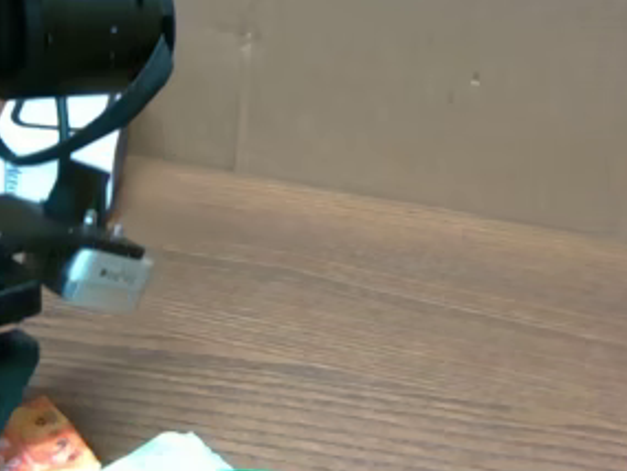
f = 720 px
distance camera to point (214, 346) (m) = 0.42
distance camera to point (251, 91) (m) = 0.62
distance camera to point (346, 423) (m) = 0.38
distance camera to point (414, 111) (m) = 0.60
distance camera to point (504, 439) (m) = 0.38
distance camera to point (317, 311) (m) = 0.47
